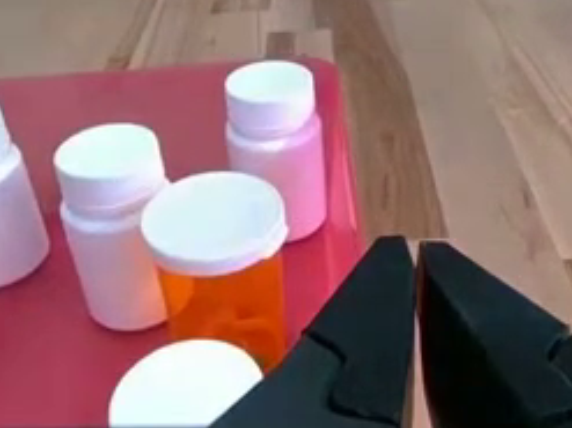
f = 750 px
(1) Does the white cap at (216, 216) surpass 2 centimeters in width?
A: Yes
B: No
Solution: A
